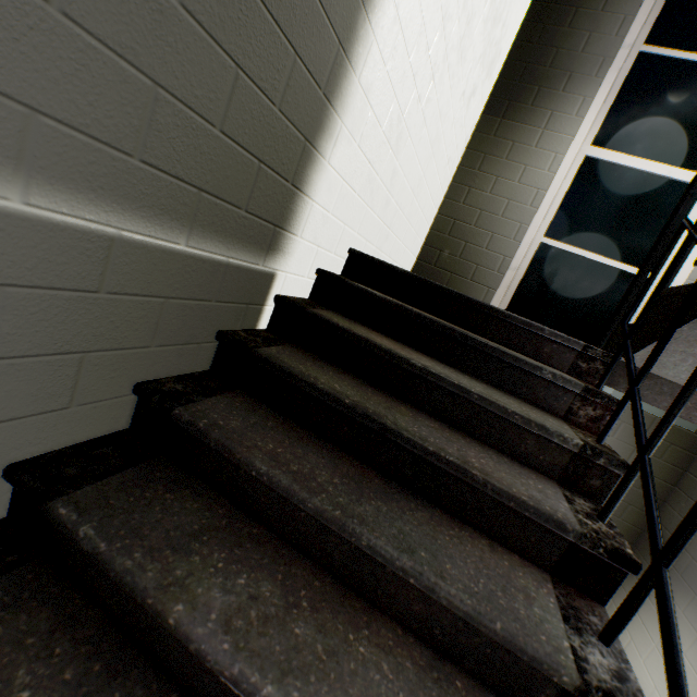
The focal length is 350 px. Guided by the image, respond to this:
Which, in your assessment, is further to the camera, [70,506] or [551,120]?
[551,120]

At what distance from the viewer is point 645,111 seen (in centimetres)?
314

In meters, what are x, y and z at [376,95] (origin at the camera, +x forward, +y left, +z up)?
(1.60, -0.13, 1.16)

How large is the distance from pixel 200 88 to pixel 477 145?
3.36m

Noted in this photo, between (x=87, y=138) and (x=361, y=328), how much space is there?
116 cm

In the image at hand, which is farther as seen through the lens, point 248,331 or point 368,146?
point 368,146

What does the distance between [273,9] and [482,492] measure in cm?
151

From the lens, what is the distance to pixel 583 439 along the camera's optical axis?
1.28 meters

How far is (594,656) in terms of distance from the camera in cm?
80

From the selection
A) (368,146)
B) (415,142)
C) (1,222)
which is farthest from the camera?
(415,142)

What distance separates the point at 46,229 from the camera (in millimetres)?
717

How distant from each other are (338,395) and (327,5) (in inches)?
49.6

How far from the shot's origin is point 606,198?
329 centimetres

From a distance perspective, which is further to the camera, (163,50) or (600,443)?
(600,443)

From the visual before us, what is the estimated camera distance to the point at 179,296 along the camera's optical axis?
111 centimetres

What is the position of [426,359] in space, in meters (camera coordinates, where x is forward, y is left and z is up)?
(1.55, -0.35, -0.05)

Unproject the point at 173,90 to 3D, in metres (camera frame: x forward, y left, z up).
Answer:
(0.82, 0.41, 0.60)

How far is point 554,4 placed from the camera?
3.16 metres

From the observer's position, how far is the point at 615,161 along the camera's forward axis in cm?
322

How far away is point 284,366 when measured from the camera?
4.15ft

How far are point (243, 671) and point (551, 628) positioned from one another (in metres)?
0.70

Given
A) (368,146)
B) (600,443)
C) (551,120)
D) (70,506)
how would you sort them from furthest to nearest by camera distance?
(551,120)
(368,146)
(600,443)
(70,506)

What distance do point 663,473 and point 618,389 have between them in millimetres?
2093
